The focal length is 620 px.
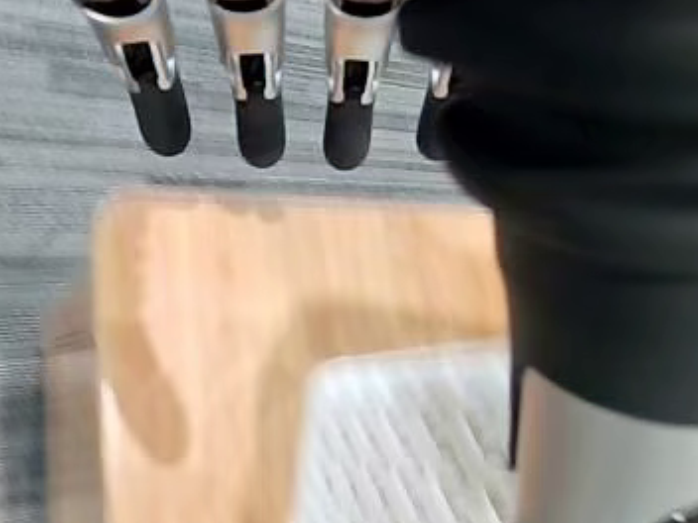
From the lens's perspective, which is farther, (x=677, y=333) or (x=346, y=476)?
(x=346, y=476)

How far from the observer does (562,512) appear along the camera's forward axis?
0.285 feet

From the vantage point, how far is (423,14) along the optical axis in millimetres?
66

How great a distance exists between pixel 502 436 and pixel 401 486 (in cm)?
3.8

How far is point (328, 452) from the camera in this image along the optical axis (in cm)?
21.0

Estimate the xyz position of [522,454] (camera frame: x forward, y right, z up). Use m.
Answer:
(0.091, 0.025, -0.029)

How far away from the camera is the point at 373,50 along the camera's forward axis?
0.484ft

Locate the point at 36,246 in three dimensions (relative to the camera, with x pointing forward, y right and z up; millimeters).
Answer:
(589, -302, 13)

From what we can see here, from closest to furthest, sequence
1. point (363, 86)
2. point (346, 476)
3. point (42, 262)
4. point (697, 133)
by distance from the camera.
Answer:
point (697, 133), point (363, 86), point (346, 476), point (42, 262)

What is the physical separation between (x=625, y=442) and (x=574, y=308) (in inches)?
0.78

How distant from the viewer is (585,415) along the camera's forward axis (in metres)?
0.078

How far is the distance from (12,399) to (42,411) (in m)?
0.028

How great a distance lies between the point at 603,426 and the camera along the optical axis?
0.077 meters

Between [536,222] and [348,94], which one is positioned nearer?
[536,222]

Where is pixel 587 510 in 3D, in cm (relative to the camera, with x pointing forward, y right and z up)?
(8.4, 3.2, -3.4)

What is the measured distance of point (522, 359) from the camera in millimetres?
83

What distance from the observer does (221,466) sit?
0.253m

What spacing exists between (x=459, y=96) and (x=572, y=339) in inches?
1.25

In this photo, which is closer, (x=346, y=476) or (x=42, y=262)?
(x=346, y=476)

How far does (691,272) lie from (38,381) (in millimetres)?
616

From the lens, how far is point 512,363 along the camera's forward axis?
0.283ft

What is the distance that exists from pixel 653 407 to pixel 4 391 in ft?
1.995

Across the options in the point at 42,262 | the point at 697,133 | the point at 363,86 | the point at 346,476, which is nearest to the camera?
the point at 697,133
